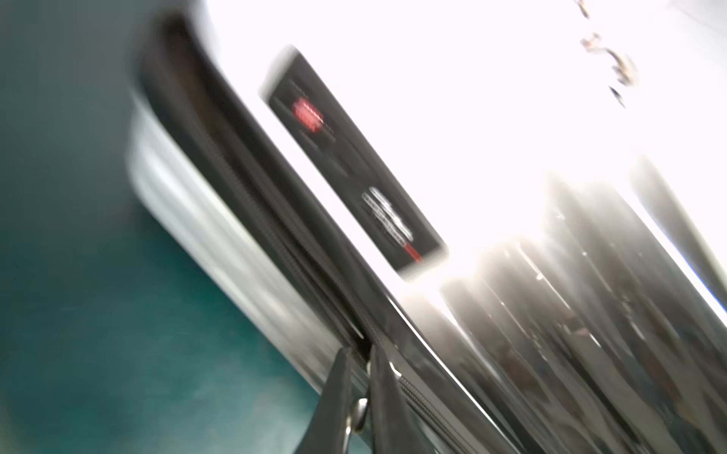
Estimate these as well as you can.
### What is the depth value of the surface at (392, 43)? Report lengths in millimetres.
~83 mm

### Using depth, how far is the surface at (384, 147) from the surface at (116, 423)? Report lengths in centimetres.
~23.1 cm

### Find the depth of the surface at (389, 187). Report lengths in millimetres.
~96 mm

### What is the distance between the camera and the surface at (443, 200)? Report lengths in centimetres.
~9.8 cm

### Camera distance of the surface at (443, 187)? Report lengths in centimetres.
~9.6 cm

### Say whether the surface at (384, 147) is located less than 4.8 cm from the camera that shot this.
no

